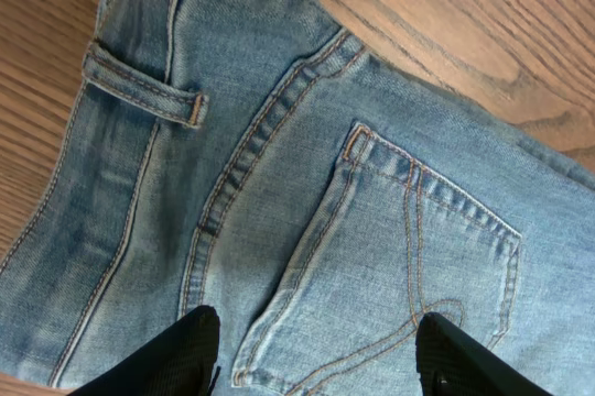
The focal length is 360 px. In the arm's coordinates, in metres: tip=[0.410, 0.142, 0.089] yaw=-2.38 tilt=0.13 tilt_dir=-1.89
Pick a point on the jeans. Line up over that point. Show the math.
Jeans: pixel (291, 190)
Spot straight below the gripper: (304, 233)
Gap right in the picture ≈ -0.004 m
Gap up in the picture ≈ 0.018 m
Picture right, in the arm's axes = (cos(yaw), sin(yaw)) = (cos(-2.38), sin(-2.38)) = (-0.724, -0.690)
Picture up, in the arm's axes = (-sin(yaw), cos(yaw)) = (0.690, -0.724)
Move = gap right × picture right + gap up × picture up = -0.004 × (-0.724, -0.690) + 0.018 × (0.690, -0.724) = (0.015, -0.010) m
New position = tip + move = (0.410, 0.142) + (0.015, -0.010) = (0.425, 0.132) m
Length of the move = √(0.015² + (-0.010)²) = 0.018 m
Lined up before the move (within 0.02 m)? 0.018 < 0.02, so yes
